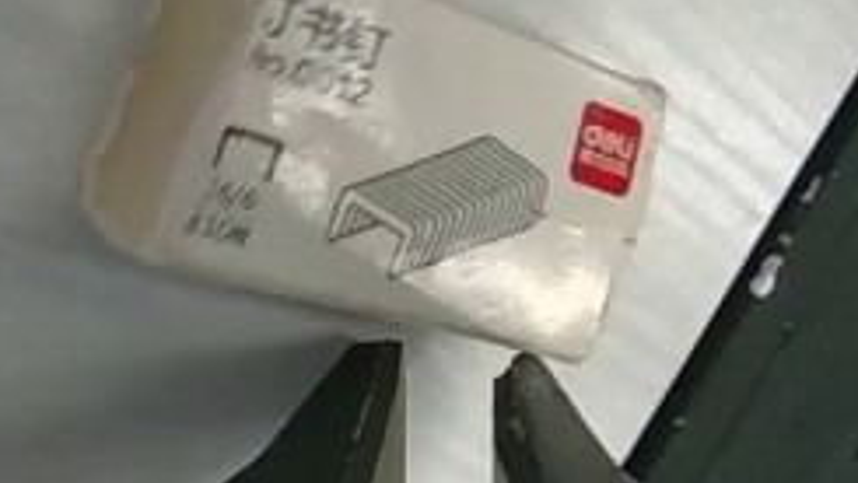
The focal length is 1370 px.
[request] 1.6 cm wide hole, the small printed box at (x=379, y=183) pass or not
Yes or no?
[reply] no
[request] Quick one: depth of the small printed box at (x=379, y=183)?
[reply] Close to 0.127 m.
